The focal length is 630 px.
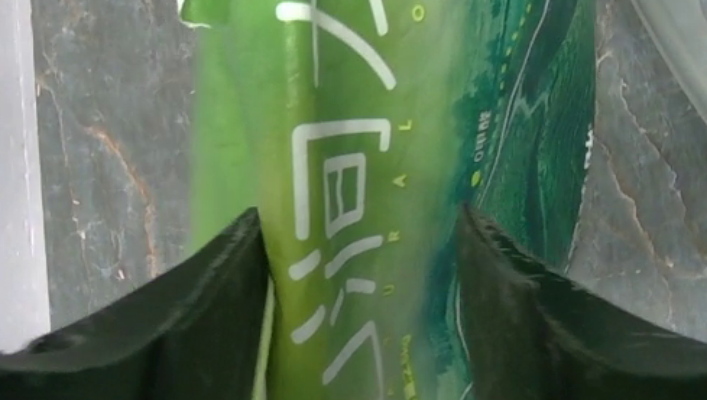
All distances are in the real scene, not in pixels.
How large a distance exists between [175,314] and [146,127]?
0.368 metres

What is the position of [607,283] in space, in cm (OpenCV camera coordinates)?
(12.4, 4.0, 30.4)

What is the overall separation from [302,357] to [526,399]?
1.94 inches

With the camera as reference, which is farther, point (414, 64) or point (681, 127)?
point (681, 127)

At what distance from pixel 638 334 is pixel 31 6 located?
0.501 metres

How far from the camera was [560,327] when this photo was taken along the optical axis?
0.081 meters

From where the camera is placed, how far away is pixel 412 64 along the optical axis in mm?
135

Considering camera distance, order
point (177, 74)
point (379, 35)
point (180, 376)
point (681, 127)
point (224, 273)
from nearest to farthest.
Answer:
point (180, 376) < point (224, 273) < point (379, 35) < point (681, 127) < point (177, 74)

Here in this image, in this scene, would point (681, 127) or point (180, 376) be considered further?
point (681, 127)

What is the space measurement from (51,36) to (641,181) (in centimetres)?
41.3

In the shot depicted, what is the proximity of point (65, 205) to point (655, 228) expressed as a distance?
412 mm

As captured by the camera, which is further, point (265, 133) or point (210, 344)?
point (265, 133)

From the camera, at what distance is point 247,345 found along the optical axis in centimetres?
11.6

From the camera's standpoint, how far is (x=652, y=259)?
0.292m

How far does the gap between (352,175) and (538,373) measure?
0.189 ft

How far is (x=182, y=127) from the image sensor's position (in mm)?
414

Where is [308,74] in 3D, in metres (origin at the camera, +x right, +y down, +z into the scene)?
(-0.008, -0.022, 0.109)

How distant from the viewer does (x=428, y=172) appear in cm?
14.8

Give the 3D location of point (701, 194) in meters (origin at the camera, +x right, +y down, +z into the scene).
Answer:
(0.157, -0.003, 0.276)

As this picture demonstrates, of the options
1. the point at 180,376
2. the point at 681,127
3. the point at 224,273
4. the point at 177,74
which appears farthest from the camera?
the point at 177,74

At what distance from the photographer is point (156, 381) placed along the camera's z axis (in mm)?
68

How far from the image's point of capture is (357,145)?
0.124m

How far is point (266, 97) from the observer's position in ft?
0.360
